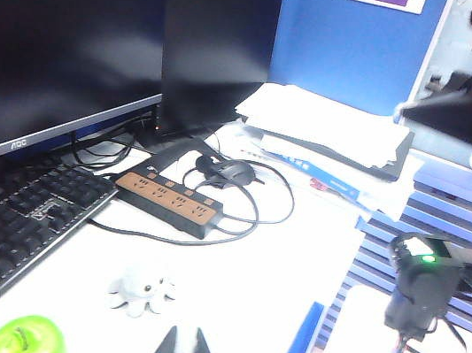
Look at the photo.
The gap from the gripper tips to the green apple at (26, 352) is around 37 centimeters.
